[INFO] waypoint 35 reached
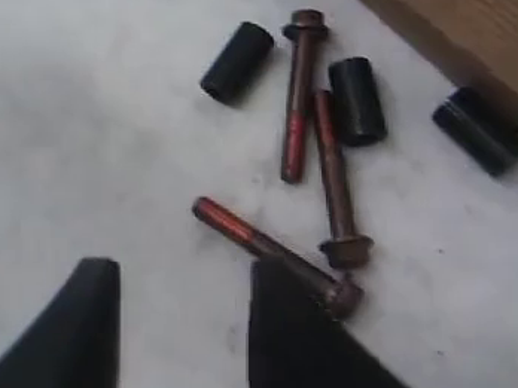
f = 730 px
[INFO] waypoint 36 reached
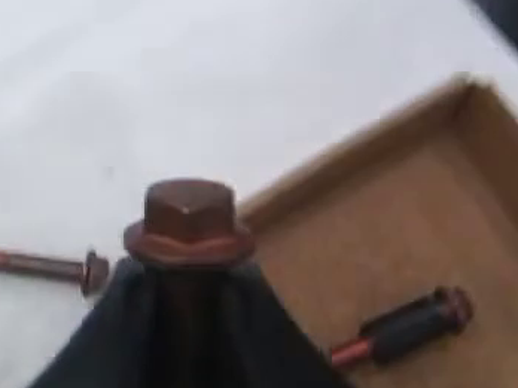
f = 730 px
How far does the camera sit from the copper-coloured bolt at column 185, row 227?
4 inches.
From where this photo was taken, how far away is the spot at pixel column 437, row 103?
13 inches.
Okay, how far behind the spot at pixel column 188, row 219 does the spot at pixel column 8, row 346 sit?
9 inches.
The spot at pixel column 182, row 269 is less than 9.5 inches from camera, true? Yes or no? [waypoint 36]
Yes.
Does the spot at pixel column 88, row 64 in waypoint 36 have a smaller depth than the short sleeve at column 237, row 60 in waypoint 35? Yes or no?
No.
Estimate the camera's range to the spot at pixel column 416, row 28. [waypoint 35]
12 inches.
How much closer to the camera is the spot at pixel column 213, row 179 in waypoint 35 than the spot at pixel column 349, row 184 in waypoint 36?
2 inches.
